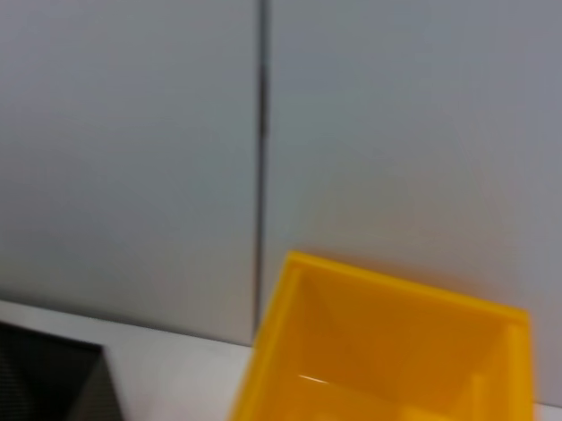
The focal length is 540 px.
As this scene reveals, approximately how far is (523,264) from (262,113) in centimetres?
19.4

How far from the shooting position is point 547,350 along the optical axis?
401 millimetres

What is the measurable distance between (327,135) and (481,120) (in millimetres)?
82

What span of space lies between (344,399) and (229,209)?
0.181m

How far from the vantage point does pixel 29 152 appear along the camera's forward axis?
1.141 feet

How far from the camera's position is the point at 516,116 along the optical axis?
0.932ft

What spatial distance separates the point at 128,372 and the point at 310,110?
0.270 metres

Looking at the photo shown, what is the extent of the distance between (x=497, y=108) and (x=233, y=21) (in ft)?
0.469

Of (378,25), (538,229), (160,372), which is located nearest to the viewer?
(378,25)

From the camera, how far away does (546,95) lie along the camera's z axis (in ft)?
0.900

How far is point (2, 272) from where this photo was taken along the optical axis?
44.6 centimetres

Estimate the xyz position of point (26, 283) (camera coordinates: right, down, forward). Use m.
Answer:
(-0.210, 0.061, 0.453)

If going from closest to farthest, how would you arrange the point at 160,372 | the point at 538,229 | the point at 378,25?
the point at 378,25, the point at 538,229, the point at 160,372

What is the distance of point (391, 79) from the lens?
0.281 m

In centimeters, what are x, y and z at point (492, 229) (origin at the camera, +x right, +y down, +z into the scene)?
(13.1, 1.2, 33.6)

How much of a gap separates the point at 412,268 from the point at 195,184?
15.7 cm

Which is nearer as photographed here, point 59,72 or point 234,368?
point 59,72

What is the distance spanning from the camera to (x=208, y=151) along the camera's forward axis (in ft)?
1.072

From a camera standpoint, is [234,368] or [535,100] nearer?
[535,100]

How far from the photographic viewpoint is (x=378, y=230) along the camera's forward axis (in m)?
0.353

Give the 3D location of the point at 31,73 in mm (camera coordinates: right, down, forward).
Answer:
(-139, -76, 307)

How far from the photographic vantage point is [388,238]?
0.356 metres

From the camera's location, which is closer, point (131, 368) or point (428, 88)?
point (428, 88)
